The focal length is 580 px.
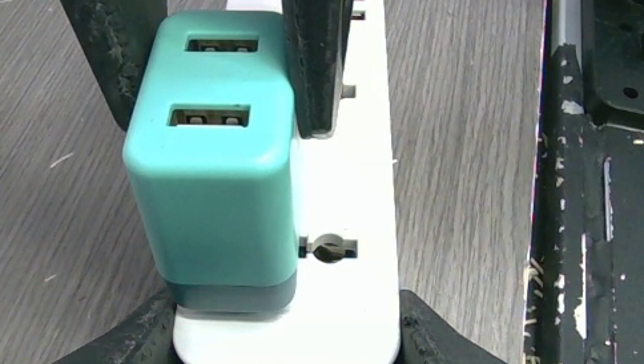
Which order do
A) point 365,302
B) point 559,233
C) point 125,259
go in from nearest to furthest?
1. point 365,302
2. point 125,259
3. point 559,233

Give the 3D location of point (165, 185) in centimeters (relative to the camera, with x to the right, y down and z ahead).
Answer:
(-2.3, 0.1, 8.4)

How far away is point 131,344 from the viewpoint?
99 millimetres

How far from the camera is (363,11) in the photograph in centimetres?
16.9

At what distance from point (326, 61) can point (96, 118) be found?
0.518 ft

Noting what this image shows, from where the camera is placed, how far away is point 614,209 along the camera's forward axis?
0.730ft

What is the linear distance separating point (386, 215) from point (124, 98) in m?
0.063

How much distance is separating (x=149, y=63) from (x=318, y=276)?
0.183 feet

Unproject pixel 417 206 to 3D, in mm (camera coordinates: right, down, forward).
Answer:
(35, 9, 215)

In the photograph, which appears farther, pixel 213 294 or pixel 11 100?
pixel 11 100

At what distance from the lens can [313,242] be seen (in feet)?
0.420

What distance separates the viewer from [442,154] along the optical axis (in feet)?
0.753

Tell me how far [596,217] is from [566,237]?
17 mm

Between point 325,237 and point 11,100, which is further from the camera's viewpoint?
point 11,100

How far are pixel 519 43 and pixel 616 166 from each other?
0.073m

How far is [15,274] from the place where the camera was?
18.4 centimetres

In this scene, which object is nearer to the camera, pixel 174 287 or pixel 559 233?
pixel 174 287

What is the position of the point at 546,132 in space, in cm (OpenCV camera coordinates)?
(9.4, -2.0, 24.8)

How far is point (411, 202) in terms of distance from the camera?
0.708ft

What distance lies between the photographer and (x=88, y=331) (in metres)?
0.176

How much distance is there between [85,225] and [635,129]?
0.220m

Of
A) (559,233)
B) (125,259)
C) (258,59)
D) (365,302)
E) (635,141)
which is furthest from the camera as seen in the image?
(635,141)

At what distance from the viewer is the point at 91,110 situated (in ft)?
0.741
